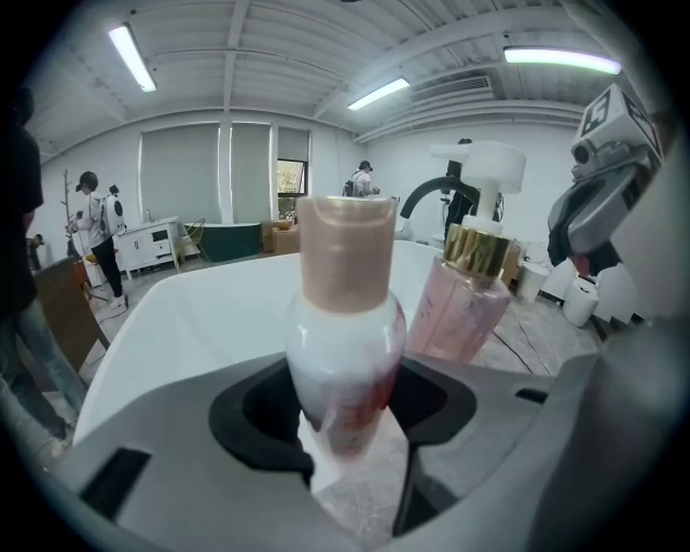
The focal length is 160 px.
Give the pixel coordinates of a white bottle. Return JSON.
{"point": [343, 345]}

